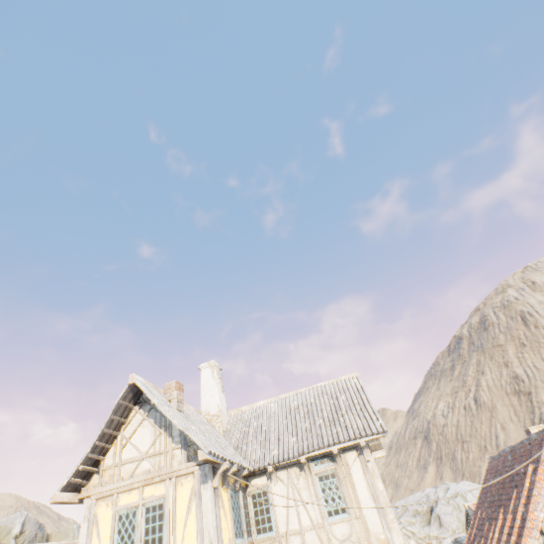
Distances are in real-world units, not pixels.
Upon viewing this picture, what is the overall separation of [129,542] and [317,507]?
5.75m

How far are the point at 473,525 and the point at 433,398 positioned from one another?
77009 mm

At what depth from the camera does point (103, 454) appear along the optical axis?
972 cm

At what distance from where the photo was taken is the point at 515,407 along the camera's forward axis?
52616mm

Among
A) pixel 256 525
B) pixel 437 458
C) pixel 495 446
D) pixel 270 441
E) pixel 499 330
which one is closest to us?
pixel 256 525

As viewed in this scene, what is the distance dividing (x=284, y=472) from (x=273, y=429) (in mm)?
1853

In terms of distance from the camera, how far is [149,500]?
8.67 m

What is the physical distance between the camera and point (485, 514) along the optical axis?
1263 centimetres

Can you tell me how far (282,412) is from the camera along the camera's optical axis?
1345cm

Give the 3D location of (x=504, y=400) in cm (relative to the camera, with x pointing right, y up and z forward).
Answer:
(4022, -2255, 5573)

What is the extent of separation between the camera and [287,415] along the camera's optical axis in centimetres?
1314

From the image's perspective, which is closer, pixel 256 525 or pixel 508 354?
pixel 256 525

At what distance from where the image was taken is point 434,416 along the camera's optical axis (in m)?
68.8

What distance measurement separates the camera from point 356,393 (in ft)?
42.9

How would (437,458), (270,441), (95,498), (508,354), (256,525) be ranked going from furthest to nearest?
(508,354) > (437,458) > (270,441) > (256,525) > (95,498)

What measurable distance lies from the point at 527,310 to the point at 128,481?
8345 centimetres

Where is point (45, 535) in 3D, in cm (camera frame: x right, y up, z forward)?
(-2600, -3040, 3410)

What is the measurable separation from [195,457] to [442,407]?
78.0m

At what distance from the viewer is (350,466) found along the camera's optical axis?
1061 centimetres

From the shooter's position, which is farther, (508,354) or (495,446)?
(508,354)

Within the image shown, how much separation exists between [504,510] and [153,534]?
11.5 metres

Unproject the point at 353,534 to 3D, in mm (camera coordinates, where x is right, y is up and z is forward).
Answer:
(2479, -8114, 9510)

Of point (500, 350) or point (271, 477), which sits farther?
point (500, 350)
